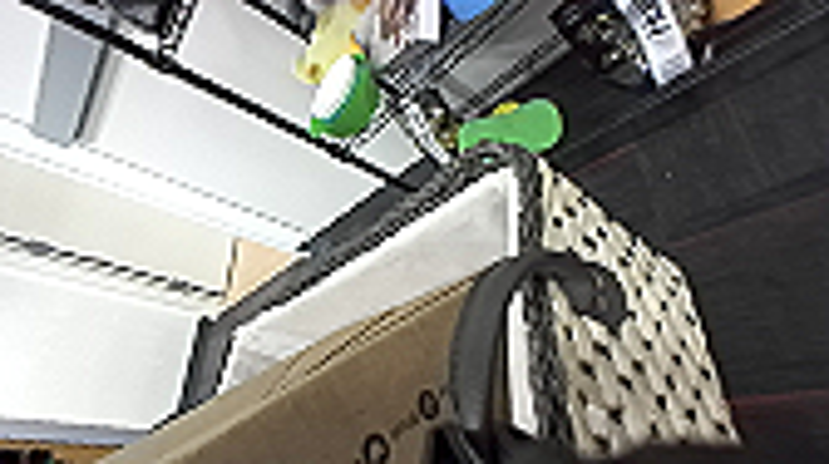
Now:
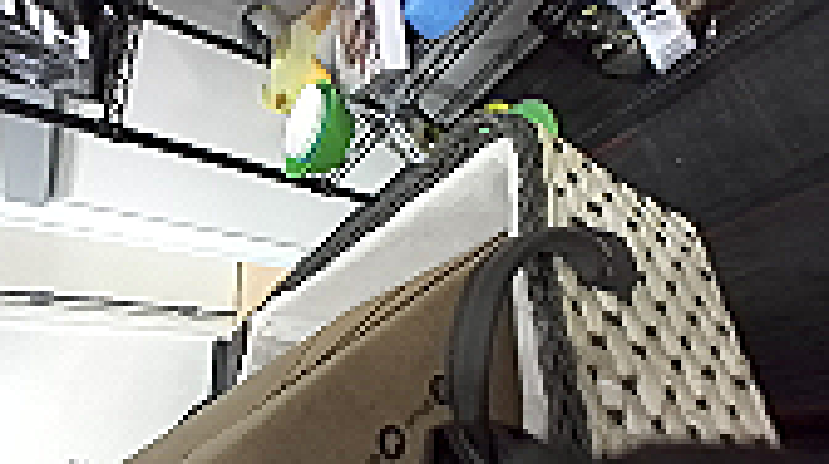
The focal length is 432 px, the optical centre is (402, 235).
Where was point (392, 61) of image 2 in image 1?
[426, 32]
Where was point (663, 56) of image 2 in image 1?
[663, 71]
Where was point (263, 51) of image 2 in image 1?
[305, 24]
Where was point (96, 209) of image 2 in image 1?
[115, 160]
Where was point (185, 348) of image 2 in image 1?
[169, 321]
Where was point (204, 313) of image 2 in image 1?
[194, 290]
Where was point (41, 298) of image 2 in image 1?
[38, 249]
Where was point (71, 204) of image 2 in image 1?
[94, 151]
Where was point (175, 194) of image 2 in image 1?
[192, 157]
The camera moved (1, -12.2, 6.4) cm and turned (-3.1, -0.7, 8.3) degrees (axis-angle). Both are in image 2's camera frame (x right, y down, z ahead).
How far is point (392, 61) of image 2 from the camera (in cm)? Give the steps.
Same point in image 1: (426, 32)
Lens distortion: small
Corrected for the turn = (426, 32) rotated by (3.1, 0.7, -8.3) degrees = (400, 1)
Disparity in y = 1 - 61 = -60 px
Pixels from centre = 1 - 235 = -234 px
Depth = (focal length * move down - pixels from centre * move ahead) / disparity = (432 * (-12.2) - (-234) * 6.4) / (-60) = (-5270.4 - (-1497.6)) / (-60) = -3772.8 / (-60) = 62.9 cm
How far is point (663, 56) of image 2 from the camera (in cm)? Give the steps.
Same point in image 1: (663, 71)
Lens distortion: small
Corrected for the turn = (663, 71) rotated by (3.1, 0.7, -8.3) degrees = (648, 4)
Disparity in y = 4 - 56 = -52 px
Pixels from centre = 4 - 235 = -231 px
Depth = (focal length * move down - pixels from centre * move ahead) / disparity = (432 * (-12.2) - (-231) * 6.4) / (-52) = (-5270.4 - (-1478.4)) / (-52) = -3792 / (-52) = 72.9 cm
